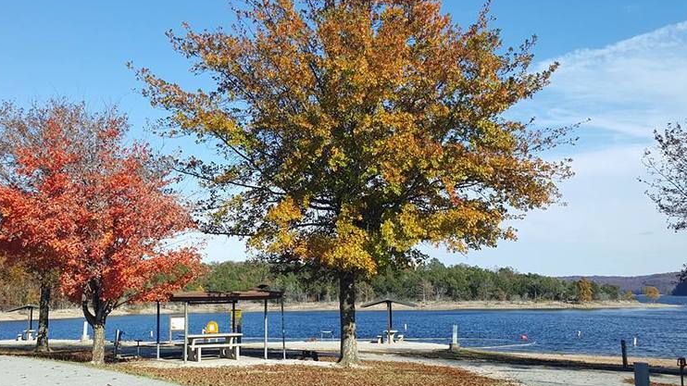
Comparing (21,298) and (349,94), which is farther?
(21,298)

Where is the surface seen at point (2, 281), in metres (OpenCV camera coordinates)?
(-16.14, 4.20, 30.42)

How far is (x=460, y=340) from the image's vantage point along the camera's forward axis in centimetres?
4950

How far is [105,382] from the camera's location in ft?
45.6

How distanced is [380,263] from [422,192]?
2.73m

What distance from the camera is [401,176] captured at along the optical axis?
18584 millimetres

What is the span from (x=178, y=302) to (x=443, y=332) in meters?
51.0

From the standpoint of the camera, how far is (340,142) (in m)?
18.9

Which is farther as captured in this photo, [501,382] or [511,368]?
[511,368]

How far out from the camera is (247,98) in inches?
830

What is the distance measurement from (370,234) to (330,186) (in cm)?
197

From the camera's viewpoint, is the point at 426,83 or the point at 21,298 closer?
the point at 426,83

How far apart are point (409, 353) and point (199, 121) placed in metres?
16.5

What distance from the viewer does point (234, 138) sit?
19.5 metres

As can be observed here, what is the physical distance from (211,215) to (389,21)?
8536 mm

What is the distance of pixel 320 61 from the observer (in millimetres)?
19271

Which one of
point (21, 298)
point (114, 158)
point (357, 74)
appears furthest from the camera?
point (21, 298)

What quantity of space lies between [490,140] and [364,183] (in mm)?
3966

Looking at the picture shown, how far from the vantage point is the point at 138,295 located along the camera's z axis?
21207 mm

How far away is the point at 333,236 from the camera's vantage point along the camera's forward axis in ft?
66.4

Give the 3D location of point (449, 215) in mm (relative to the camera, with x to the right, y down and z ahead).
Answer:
(3054, 638, 18791)

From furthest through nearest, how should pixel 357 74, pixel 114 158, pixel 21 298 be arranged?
pixel 21 298
pixel 114 158
pixel 357 74

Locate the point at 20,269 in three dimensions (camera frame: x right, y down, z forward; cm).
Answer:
(-1460, 348, 2911)
